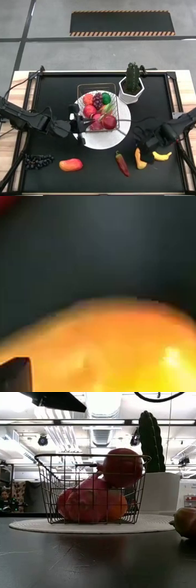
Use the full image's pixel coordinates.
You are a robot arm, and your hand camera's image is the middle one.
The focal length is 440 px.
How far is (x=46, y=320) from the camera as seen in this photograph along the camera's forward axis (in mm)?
218

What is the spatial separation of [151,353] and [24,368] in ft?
0.205

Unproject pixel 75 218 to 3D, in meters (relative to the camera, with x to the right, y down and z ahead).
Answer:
(-0.010, -0.037, 0.216)

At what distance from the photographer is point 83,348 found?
0.522ft

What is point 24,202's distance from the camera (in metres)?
0.219

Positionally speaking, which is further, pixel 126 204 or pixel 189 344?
pixel 126 204

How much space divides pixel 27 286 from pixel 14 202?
0.137 ft

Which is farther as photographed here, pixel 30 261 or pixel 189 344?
pixel 30 261

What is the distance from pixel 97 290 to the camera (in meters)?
0.213

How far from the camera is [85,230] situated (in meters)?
0.215

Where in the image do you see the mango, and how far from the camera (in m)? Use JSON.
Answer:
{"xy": [97, 383], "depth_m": 0.152}

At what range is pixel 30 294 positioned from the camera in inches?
8.67

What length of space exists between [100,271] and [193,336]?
0.069 meters

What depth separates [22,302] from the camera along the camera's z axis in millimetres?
221

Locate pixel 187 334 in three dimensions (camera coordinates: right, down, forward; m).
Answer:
(0.033, 0.015, 0.157)

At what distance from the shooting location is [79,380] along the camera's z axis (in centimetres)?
15.4
